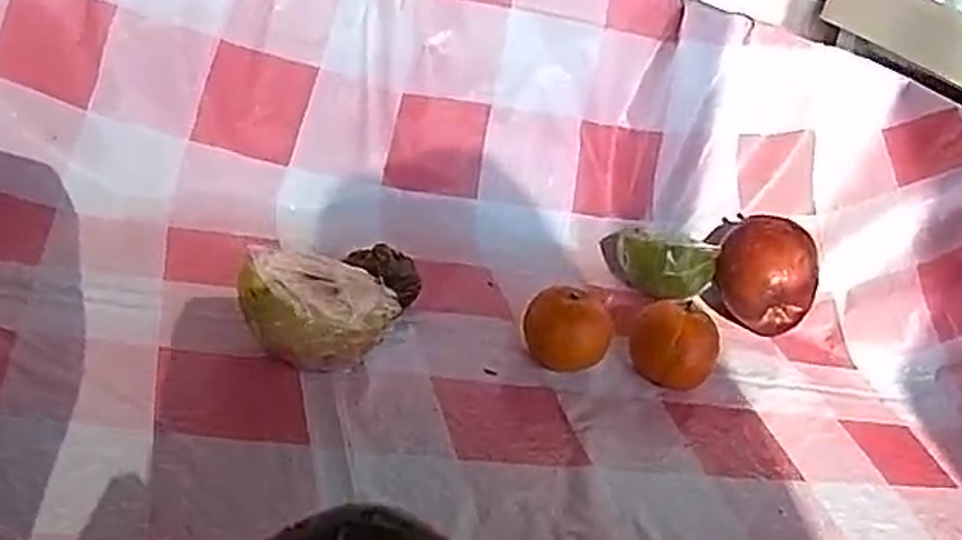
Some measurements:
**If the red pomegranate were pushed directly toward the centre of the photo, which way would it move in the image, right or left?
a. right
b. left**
b.

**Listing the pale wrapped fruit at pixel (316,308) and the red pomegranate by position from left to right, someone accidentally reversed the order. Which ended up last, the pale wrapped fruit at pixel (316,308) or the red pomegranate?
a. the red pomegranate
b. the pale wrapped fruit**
b.

